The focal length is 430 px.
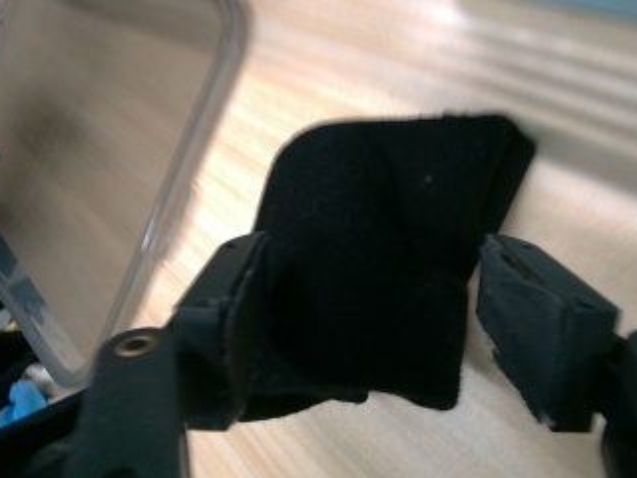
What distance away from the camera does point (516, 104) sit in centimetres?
13.8

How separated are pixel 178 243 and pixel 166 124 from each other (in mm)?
69

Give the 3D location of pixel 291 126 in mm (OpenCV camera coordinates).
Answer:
(-12, -49, 190)

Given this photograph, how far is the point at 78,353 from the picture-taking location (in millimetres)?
255

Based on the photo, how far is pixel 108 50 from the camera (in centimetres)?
28.4

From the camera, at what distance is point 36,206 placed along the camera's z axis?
0.307 meters

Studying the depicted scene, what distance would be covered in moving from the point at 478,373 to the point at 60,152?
29.8 cm

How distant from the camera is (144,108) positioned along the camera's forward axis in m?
0.252

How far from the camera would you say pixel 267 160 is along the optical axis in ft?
0.639

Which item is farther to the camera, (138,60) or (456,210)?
(138,60)

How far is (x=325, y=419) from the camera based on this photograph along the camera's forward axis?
162mm

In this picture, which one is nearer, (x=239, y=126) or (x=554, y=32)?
(x=554, y=32)

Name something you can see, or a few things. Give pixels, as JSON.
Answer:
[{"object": "black cloth", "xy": [383, 261]}]

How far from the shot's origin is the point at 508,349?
0.081 metres

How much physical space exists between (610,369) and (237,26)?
0.215 meters

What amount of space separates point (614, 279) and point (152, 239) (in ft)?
0.675

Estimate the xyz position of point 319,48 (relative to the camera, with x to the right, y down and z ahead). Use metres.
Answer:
(0.001, -0.082, 0.187)

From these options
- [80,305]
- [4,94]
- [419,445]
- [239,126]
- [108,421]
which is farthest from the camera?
[4,94]
